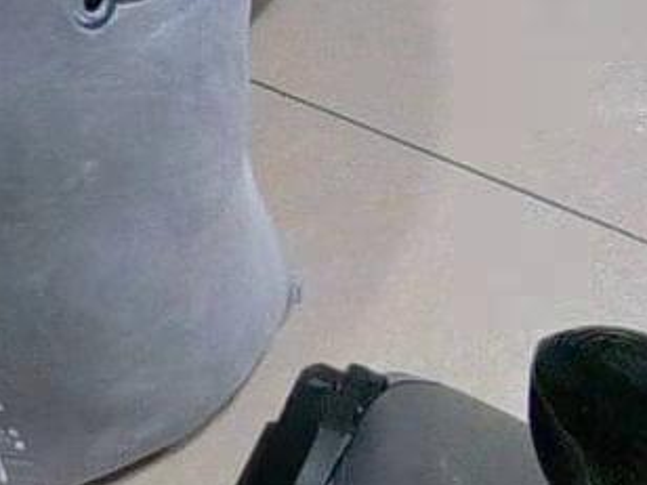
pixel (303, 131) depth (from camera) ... 0.66m
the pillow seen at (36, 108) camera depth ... 0.28m
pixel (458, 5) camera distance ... 0.76m
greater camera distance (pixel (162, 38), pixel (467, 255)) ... Pixel (467, 255)
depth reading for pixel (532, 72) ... 0.74m
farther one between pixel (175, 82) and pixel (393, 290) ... Pixel (393, 290)
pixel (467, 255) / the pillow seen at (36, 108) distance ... 0.41m
